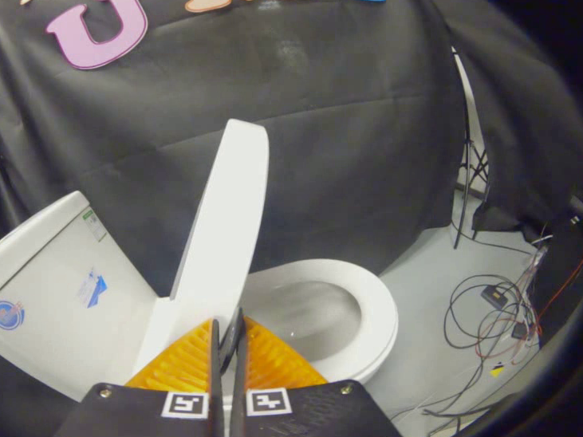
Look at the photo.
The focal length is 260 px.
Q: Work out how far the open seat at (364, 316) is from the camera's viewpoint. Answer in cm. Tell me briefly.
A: Its depth is about 35.5 cm.
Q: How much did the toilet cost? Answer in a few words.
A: Can't tell from the photo.
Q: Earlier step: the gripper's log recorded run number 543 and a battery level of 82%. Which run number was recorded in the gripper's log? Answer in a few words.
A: Run number 543
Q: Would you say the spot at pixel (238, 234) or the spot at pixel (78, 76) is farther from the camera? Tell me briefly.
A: The spot at pixel (78, 76), I'd say.
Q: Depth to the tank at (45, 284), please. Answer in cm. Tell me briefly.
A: I'd estimate 20.8 cm.
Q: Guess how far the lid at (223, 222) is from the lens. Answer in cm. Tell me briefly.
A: It's roughly 13.1 cm from the lens.
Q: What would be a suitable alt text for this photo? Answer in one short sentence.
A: A gripper with orange fingers in front of a white toilet, with cables on the floor to the right.
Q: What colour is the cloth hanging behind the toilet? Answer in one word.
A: Black
